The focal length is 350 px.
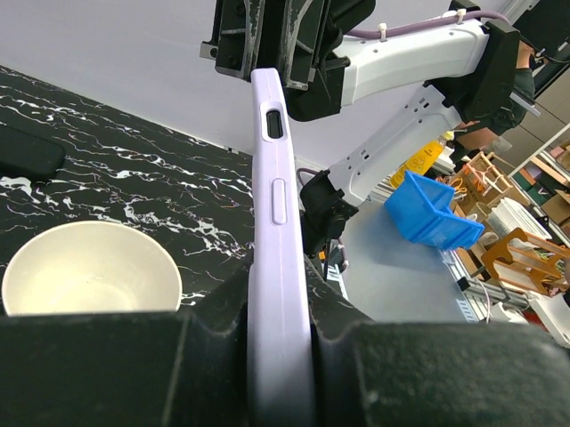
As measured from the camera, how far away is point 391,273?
2.410 ft

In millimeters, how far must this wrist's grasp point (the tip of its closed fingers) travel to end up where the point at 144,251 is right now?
294

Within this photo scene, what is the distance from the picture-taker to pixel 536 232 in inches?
95.13

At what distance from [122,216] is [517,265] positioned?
2668 millimetres

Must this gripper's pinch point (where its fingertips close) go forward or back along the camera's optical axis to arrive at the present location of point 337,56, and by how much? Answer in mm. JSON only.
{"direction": "forward", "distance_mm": 197}

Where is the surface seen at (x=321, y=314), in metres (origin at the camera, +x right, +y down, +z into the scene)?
(0.008, 0.023, 0.083)

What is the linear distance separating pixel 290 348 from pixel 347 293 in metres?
0.576

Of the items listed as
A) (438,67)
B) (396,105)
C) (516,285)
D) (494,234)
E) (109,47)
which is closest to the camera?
(438,67)

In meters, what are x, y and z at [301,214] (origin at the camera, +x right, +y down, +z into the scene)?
(0.027, -0.003, 0.622)

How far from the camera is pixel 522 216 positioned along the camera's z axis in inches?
99.51

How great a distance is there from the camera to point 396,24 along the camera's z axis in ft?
2.246

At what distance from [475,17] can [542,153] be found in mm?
4291

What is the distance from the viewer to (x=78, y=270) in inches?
14.93

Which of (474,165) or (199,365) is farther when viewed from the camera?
(474,165)

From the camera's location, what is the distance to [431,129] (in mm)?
461

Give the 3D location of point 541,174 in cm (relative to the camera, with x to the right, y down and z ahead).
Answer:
(276.3, -45.4, 371.0)

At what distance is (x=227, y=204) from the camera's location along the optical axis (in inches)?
24.67

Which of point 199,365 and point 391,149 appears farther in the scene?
point 391,149

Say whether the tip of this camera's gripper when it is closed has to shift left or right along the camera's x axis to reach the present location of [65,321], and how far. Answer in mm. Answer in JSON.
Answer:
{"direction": "left", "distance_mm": 20}

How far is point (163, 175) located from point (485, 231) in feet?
9.029

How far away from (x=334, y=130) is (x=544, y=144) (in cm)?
403.0

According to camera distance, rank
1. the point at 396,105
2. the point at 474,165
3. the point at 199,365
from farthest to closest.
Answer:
1. the point at 474,165
2. the point at 396,105
3. the point at 199,365

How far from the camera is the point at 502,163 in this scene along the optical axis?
13.633 ft

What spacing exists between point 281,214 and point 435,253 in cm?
90.8

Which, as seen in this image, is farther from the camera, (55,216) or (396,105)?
(396,105)

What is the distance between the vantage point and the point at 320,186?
0.550m

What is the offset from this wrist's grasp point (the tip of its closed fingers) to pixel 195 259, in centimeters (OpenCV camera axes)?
(-13.0, 4.3, 35.5)
